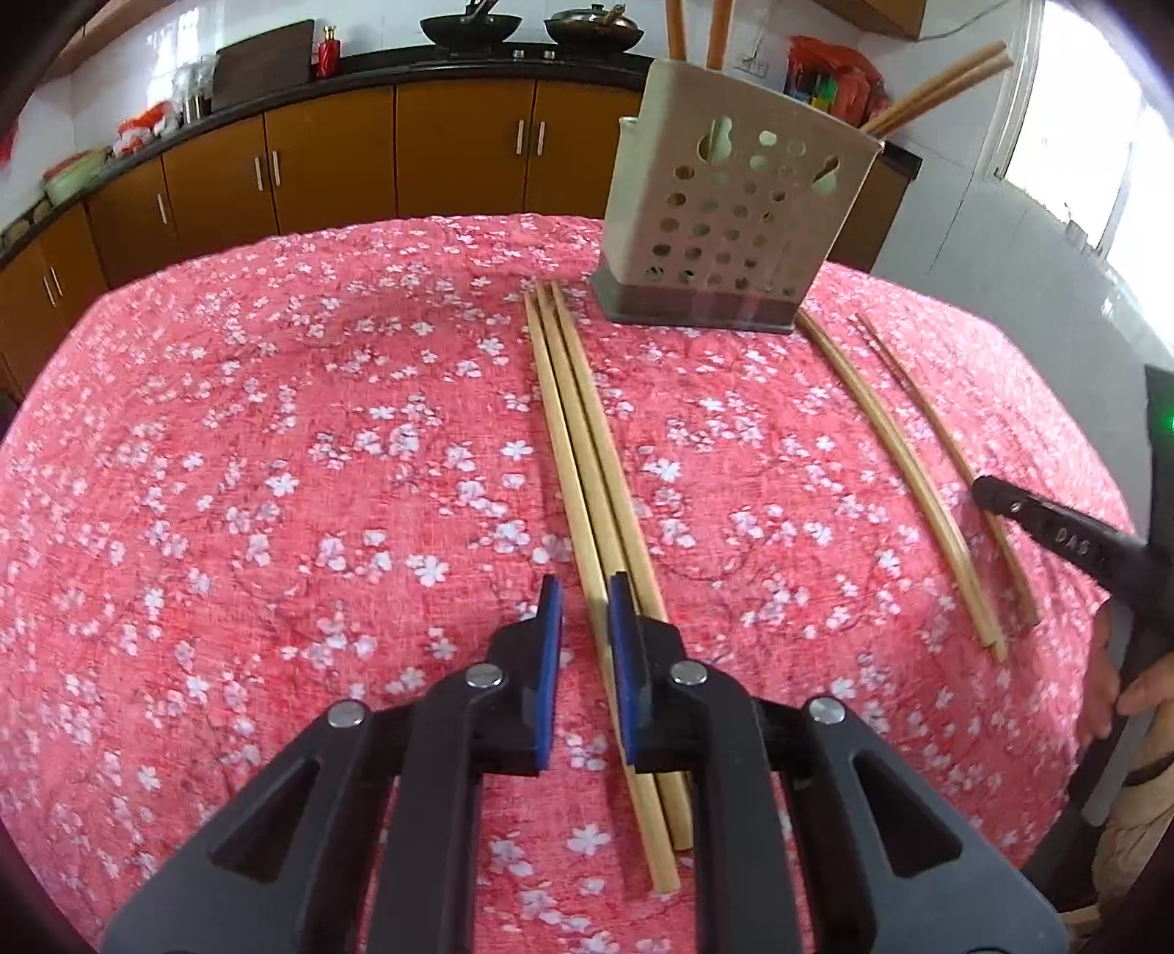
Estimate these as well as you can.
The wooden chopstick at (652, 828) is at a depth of 9.1 cm.
